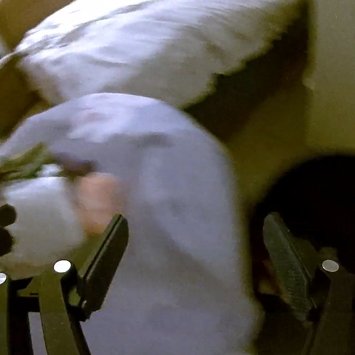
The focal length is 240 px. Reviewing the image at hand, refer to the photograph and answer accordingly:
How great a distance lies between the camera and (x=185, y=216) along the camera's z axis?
0.204 metres

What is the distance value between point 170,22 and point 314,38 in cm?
41.5

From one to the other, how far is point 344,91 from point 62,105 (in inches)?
27.40

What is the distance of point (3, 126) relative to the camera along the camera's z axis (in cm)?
162.9

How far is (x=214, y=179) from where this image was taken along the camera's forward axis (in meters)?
0.219

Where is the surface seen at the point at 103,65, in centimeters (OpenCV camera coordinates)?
(-20.3, -29.7, 56.2)

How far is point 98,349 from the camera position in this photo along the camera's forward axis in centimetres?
16.7

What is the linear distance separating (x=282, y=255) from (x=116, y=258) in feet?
0.241

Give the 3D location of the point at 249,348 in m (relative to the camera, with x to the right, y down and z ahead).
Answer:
(0.056, 0.143, 0.151)

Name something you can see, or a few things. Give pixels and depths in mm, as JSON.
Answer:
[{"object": "wooden nightstand", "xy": [0, 98], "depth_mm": 1504}]

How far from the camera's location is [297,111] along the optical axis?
0.879 metres

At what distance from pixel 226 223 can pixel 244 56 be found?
2.128 ft

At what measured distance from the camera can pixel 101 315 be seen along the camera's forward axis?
0.608 ft

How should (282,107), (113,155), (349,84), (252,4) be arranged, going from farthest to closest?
(282,107), (252,4), (349,84), (113,155)

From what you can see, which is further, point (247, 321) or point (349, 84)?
point (349, 84)

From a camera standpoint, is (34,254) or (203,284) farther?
(34,254)

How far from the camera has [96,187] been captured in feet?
0.764

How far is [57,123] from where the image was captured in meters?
0.373
